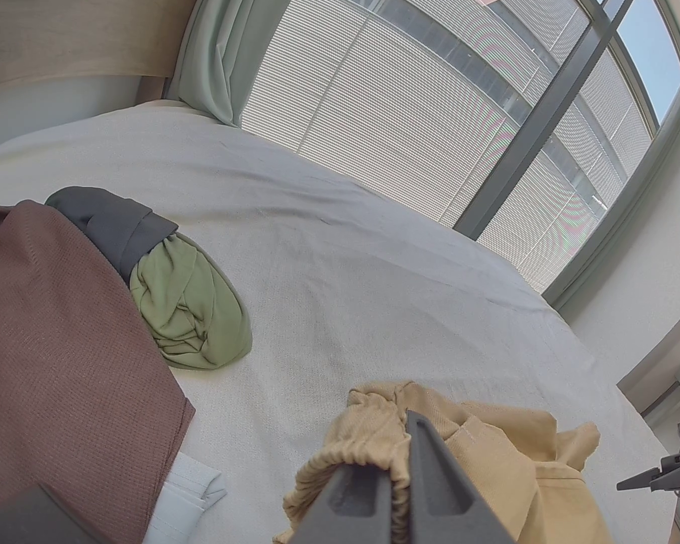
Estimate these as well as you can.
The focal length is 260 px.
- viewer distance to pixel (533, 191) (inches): 48
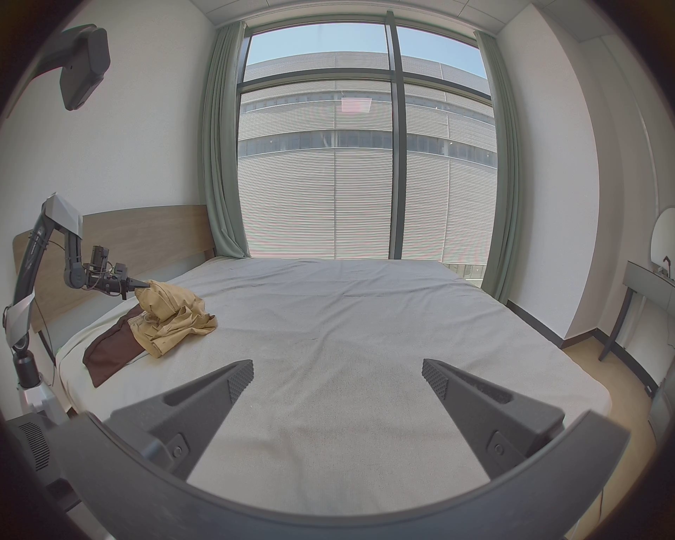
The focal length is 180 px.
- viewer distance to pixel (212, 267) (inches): 47
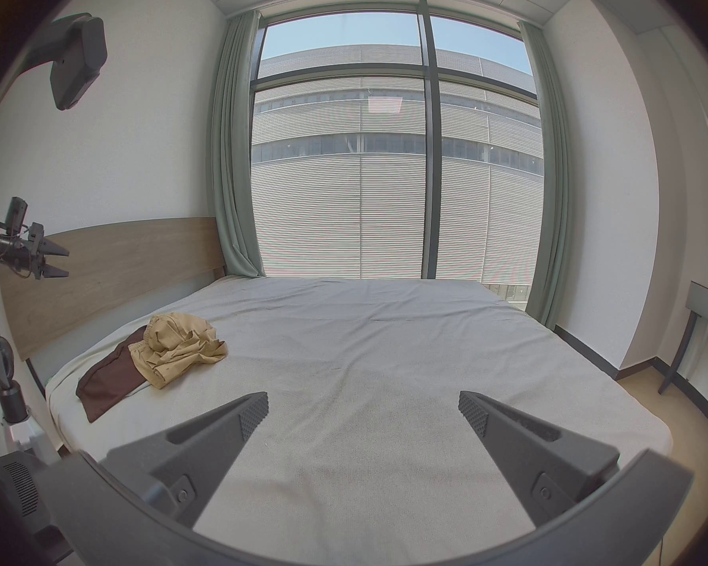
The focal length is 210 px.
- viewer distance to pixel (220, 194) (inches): 51
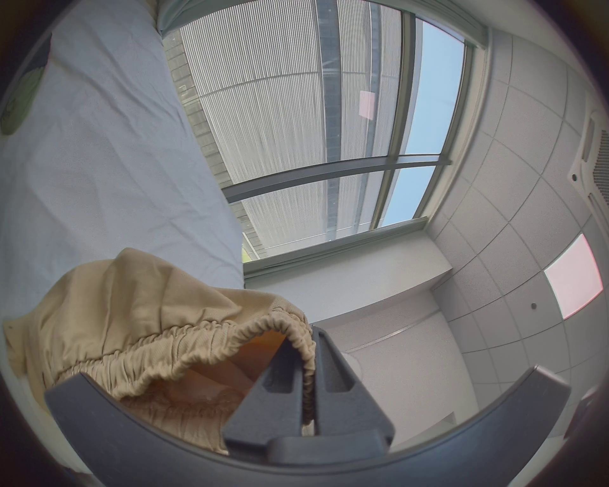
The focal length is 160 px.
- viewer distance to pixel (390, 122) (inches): 47
